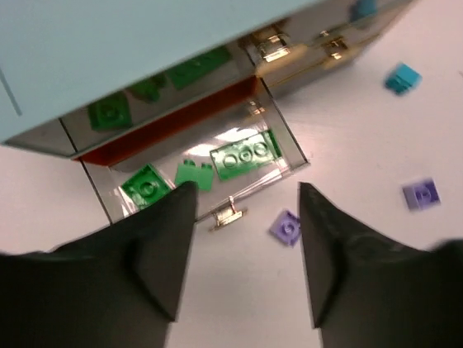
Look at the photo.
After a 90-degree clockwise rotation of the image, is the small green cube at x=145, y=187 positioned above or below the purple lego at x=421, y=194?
above

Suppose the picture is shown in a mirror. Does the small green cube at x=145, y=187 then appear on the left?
no

